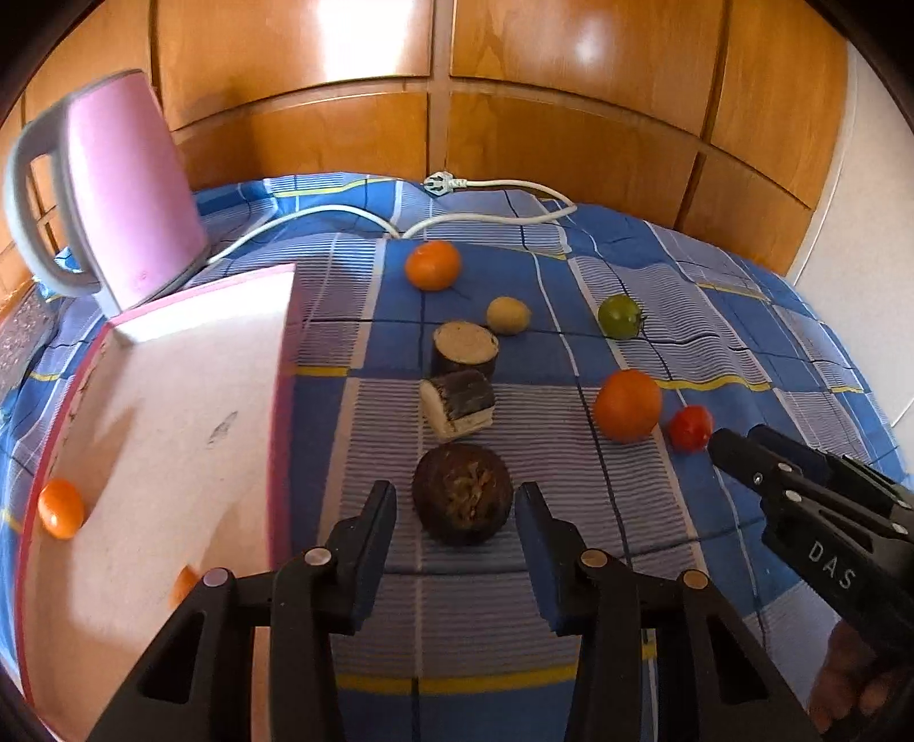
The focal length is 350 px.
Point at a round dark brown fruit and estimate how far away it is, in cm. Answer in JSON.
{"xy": [462, 492], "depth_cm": 12.9}
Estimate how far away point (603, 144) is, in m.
0.344
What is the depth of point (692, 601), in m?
0.055
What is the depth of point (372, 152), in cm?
34.8
